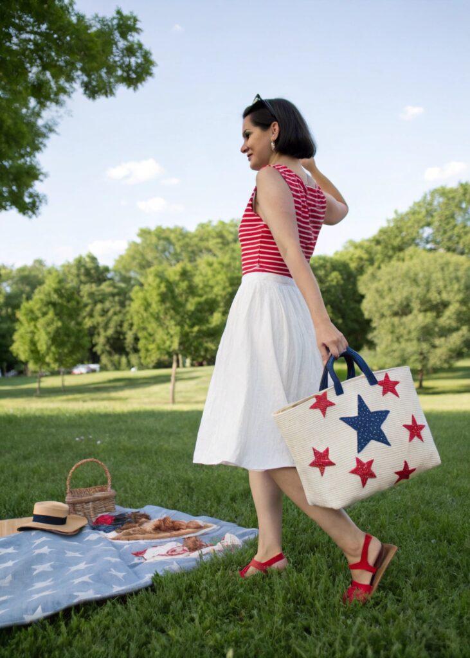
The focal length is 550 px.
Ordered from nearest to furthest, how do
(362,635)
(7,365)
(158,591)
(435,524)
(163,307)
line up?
(362,635), (158,591), (435,524), (163,307), (7,365)

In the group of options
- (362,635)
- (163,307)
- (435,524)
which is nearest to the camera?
(362,635)

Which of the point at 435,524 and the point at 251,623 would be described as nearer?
the point at 251,623

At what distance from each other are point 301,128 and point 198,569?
2254mm

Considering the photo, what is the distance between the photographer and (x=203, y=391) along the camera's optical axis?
97.1ft

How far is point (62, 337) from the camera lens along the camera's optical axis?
2883 centimetres

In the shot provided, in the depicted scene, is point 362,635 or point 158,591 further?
point 158,591

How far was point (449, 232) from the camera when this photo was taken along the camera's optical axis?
42344 millimetres

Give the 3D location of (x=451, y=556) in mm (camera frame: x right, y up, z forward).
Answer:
(1168, -1229, 2949)

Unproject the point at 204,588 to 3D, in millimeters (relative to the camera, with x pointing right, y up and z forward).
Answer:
(-143, -1227, 2586)

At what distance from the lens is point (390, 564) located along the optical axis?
2.84m

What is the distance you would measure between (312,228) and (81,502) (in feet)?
8.74

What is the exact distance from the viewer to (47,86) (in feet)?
27.9

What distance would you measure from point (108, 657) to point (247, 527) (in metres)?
1.80

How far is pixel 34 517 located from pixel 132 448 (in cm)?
359

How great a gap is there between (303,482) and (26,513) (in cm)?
288

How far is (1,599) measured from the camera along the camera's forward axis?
251cm

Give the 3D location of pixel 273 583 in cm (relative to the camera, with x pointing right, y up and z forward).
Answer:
(18, -117, 251)

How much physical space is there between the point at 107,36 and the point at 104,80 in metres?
0.65

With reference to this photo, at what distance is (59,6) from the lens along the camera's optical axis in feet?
24.7

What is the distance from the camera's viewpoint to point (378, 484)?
2129 mm

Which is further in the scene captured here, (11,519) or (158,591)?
(11,519)

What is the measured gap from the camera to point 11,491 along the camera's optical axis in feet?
15.7
